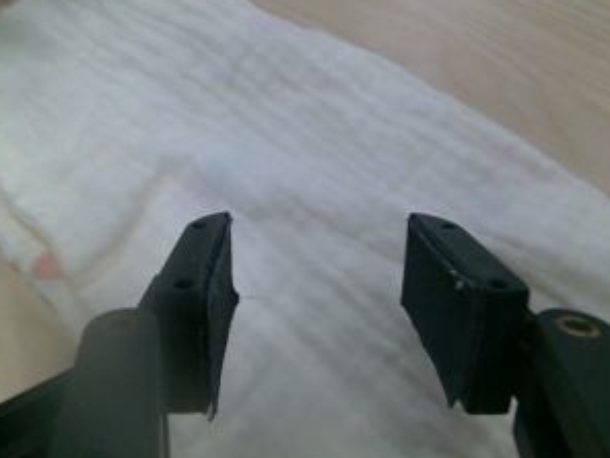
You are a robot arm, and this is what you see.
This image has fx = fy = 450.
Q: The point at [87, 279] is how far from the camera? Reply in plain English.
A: The point at [87, 279] is at a depth of 5.6 inches.
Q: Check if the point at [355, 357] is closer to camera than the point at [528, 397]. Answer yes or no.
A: No
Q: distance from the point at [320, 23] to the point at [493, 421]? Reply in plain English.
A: The straight-line distance between the point at [320, 23] and the point at [493, 421] is 6.3 inches.
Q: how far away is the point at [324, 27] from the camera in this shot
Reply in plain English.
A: The point at [324, 27] appears at a camera distance of 7.4 inches.
